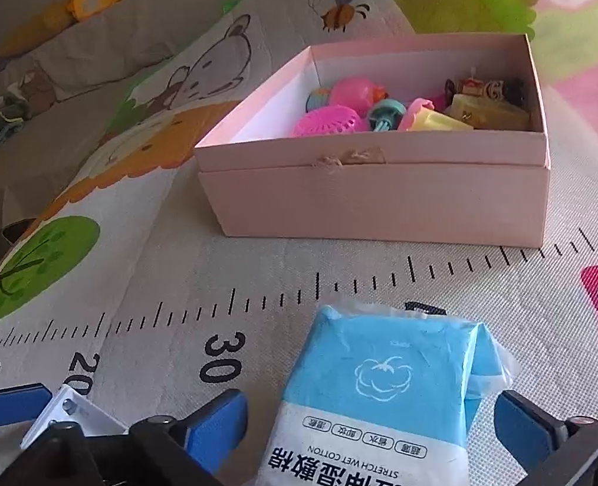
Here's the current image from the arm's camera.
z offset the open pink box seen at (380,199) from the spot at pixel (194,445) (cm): 13
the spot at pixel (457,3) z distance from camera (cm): 43
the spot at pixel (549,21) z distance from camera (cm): 36
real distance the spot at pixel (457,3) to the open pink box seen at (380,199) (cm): 35
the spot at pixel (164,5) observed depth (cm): 123
